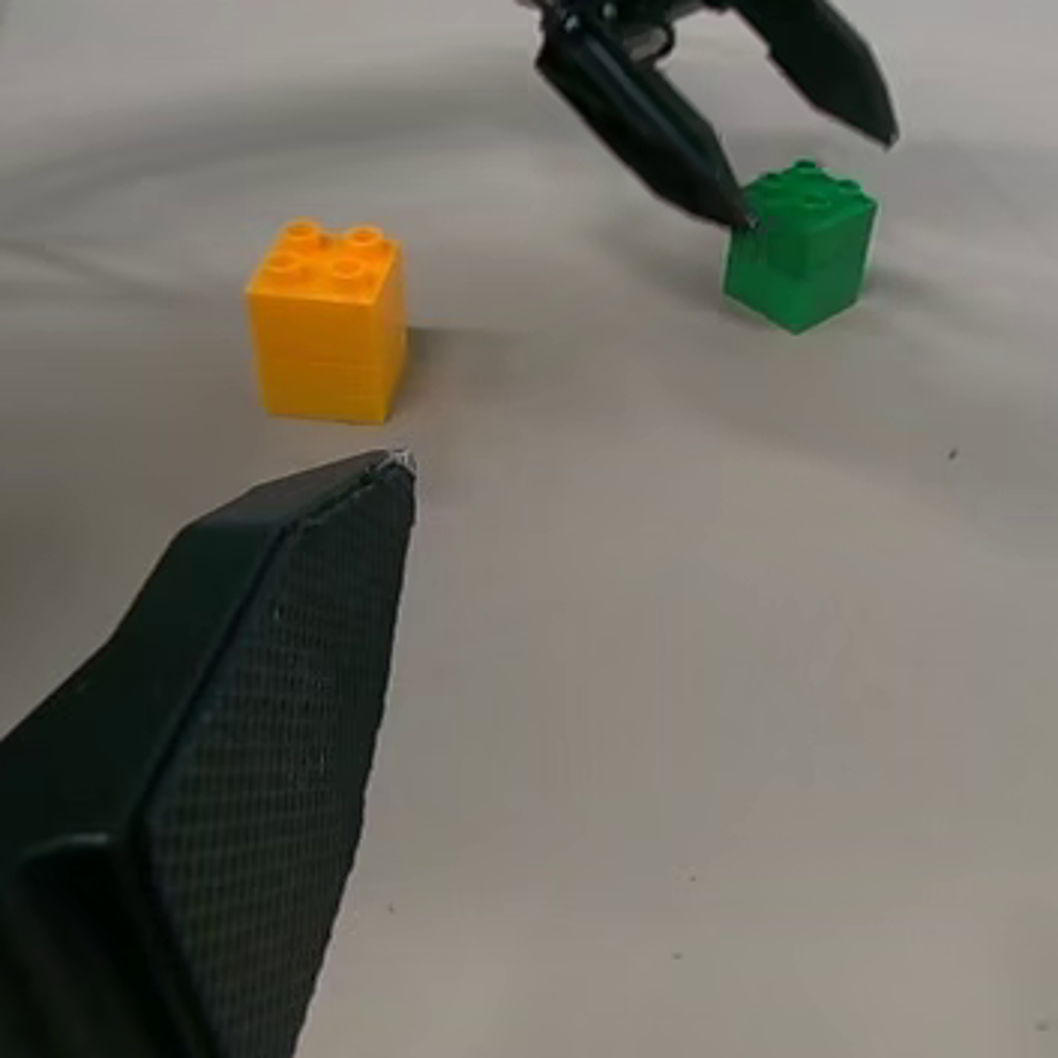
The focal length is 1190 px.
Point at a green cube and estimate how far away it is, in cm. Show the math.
Position in the image: (795, 268)
Edge pixels: (779, 322), (823, 172)
Span in the image = √((823 - 779)² + (322 - 172)²) = 156 px
Real span ≈ 4.8 cm
Depth = focal length · real span / span in the image = 1190 · 4.8 / 156 = 36.6 cm
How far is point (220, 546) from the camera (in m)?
0.07
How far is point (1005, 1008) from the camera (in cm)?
19.6
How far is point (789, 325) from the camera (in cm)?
35.9
